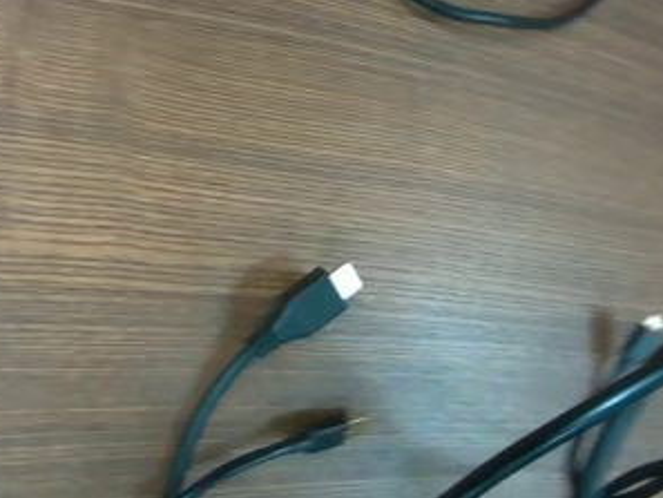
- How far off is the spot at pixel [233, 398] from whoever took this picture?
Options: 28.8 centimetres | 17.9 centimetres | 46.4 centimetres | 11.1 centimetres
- 28.8 centimetres
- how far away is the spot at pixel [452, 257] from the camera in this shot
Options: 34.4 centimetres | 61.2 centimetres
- 34.4 centimetres
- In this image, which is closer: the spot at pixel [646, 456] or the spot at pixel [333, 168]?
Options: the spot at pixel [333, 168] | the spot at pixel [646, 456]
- the spot at pixel [333, 168]
